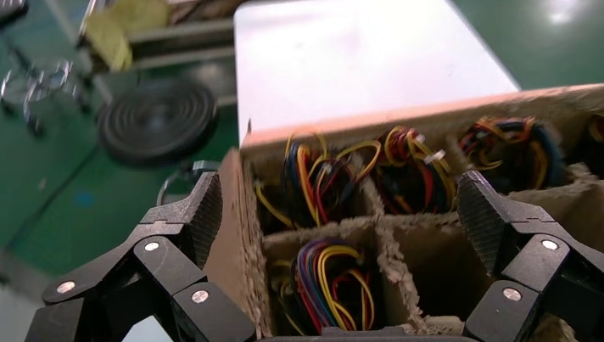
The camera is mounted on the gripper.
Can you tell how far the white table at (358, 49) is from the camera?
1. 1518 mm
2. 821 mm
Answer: 2.
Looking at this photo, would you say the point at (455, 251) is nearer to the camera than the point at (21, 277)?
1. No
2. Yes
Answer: 2.
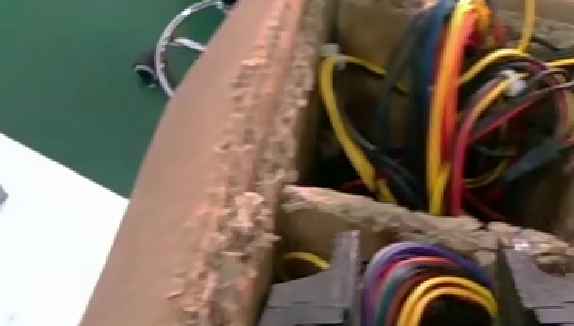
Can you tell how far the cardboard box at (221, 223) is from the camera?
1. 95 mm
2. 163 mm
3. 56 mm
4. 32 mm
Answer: 2.
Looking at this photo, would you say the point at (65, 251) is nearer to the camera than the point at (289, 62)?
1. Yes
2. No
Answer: 2.
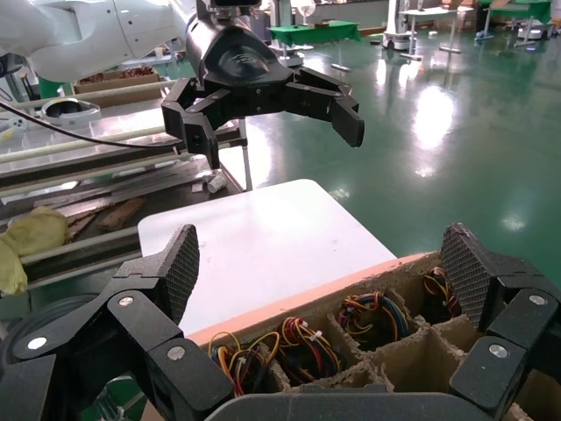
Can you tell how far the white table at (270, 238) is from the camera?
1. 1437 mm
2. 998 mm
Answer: 2.
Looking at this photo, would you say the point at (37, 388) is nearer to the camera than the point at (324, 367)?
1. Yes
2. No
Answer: 1.
